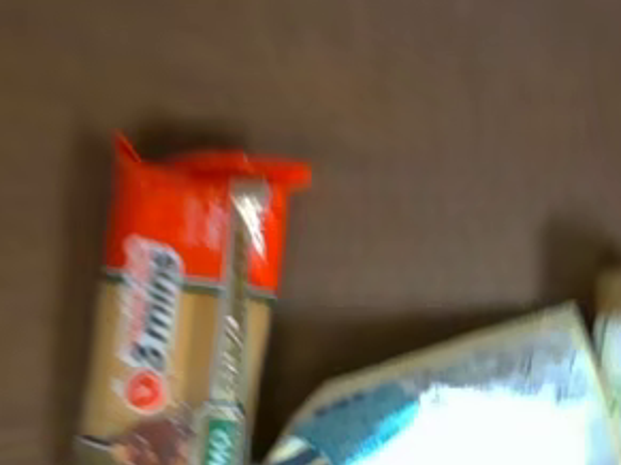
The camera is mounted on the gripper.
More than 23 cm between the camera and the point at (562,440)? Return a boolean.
True
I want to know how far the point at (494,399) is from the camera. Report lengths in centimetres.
34.5 cm.
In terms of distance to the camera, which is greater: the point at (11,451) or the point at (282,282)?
The point at (282,282).
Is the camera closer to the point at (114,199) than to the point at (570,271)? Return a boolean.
True
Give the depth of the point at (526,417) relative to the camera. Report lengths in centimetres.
35.1 cm.
